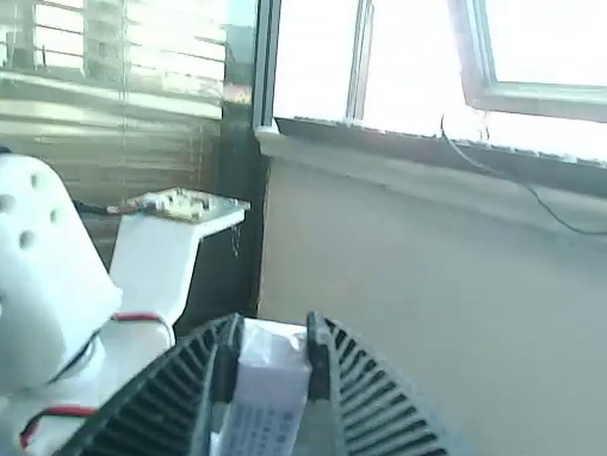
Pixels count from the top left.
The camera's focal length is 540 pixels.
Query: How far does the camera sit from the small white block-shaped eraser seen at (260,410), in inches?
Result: 4.7 inches
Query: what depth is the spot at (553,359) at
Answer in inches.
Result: 17.6 inches
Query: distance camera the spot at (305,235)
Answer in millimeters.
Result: 676 millimeters
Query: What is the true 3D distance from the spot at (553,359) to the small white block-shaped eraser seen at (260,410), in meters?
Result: 0.399 meters
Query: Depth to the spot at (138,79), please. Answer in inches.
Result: 24.2 inches
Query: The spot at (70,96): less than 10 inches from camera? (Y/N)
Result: N
